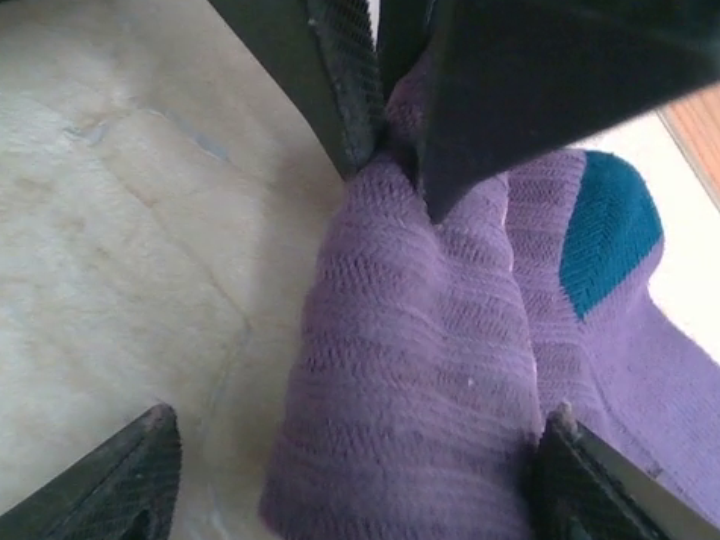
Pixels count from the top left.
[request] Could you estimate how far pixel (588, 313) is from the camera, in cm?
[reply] Roughly 14.3cm
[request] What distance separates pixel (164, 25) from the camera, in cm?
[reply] Roughly 11.8cm
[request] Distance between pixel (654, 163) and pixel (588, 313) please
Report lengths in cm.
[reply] Roughly 9.2cm
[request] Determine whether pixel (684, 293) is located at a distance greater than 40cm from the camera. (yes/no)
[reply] No
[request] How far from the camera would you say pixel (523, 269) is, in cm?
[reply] Roughly 13.4cm
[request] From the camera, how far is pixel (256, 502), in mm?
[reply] Roughly 107mm
